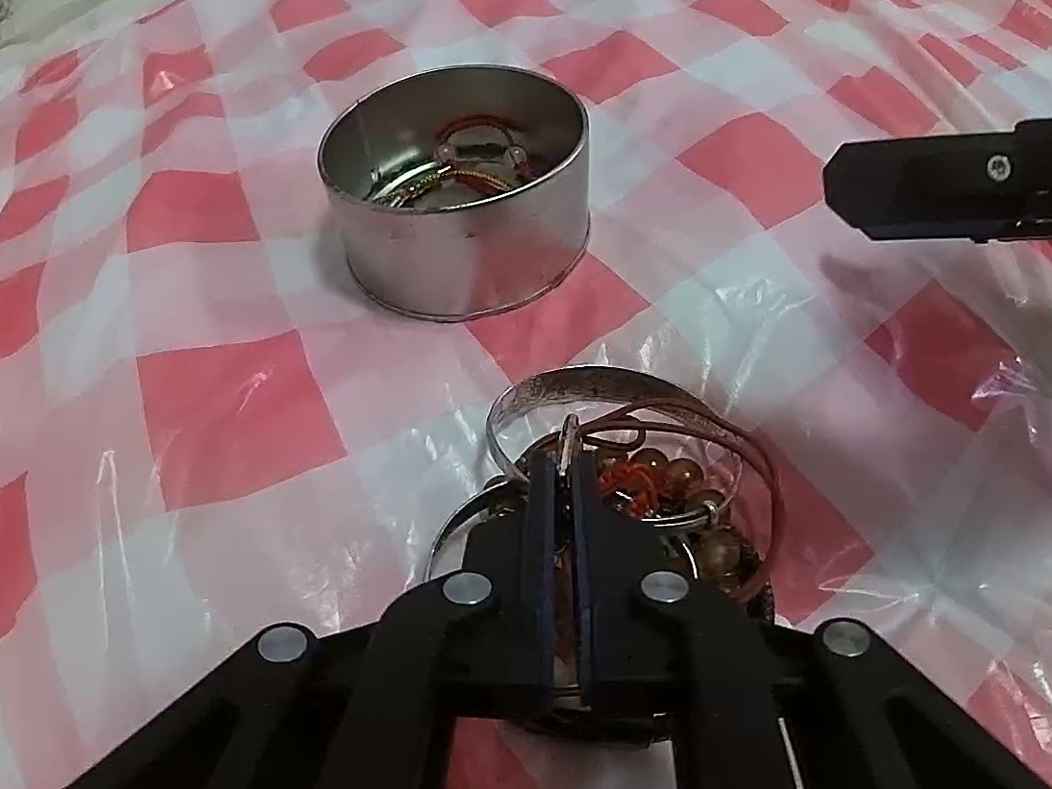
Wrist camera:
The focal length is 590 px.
the small round metal bowl at (451, 257), width
(Unit: centimeters) -> The small round metal bowl at (451, 257) has a width of 8.6 centimetres.
depth of the red-and-white checked cloth at (104, 422)
(Unit: centimeters) -> The distance between the lens and the red-and-white checked cloth at (104, 422) is 14.0 centimetres.
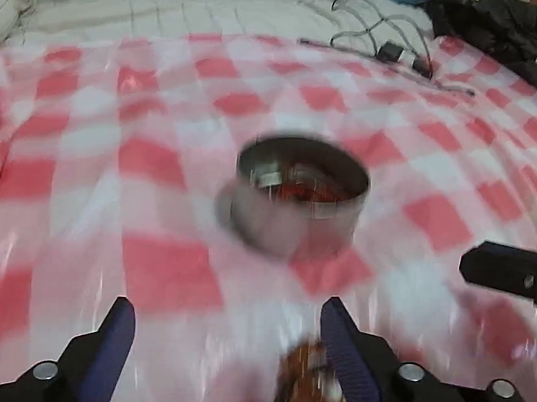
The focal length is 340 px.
depth of the small round metal bowl at (300, 194)
(Unit: centimeters) -> The distance between the lens and the small round metal bowl at (300, 194) is 27.9 centimetres.
